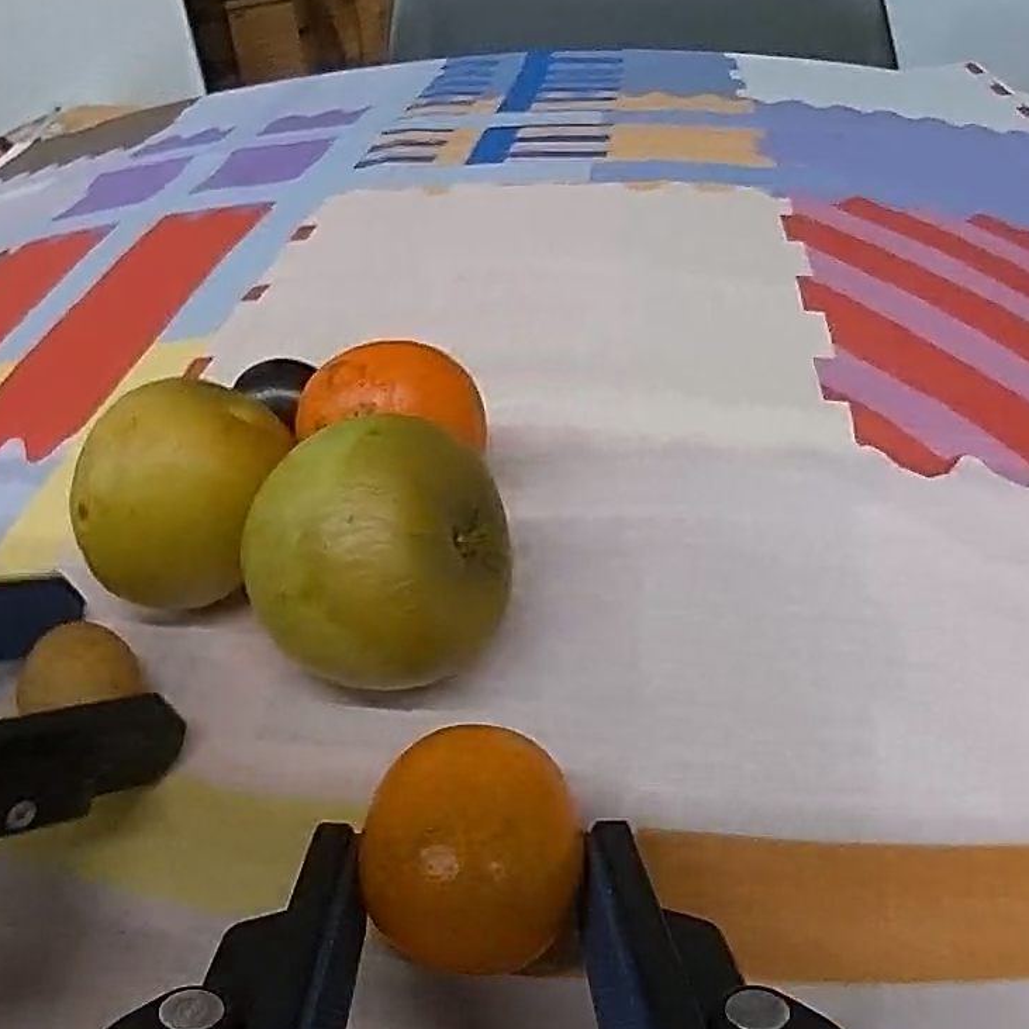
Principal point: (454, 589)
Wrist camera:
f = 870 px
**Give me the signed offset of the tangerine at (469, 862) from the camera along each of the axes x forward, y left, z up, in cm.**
(10.4, 0.0, -3.0)

